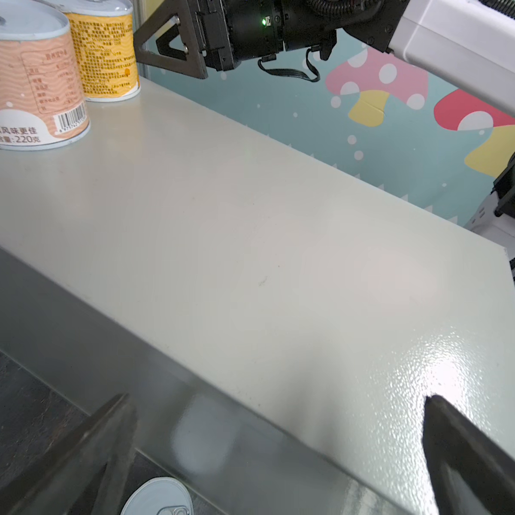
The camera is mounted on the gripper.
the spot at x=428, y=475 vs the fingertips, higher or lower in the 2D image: lower
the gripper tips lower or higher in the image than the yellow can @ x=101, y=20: lower
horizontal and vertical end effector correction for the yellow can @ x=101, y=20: left 13.1 centimetres, then up 13.4 centimetres
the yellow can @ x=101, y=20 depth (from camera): 21.9 centimetres
